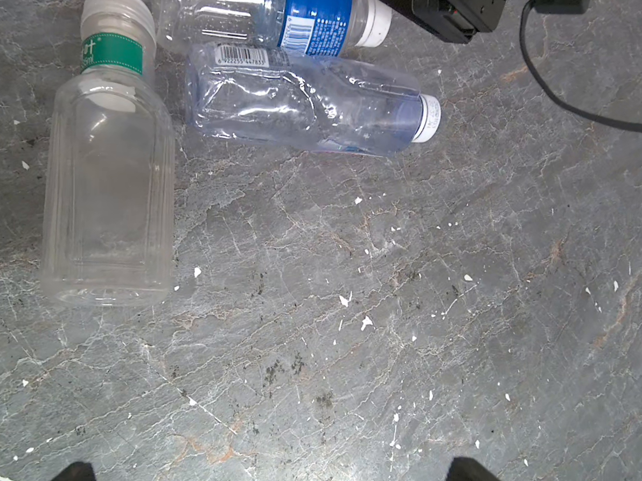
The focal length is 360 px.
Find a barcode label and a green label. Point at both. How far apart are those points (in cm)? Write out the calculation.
Barcode label: pixel (232, 56), depth ≈ 20.5 cm
Green label: pixel (106, 47), depth ≈ 19.3 cm
Gap in the image plane ≈ 6.6 cm
Depth gap = 20.5 − 19.3 = 1.2 cm
Total distance = √(gap in the image plane² + depth gap²) = √(6.6² + 1.2²) = 6.7 cm
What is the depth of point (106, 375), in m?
0.215
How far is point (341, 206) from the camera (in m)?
0.281
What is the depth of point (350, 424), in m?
0.266
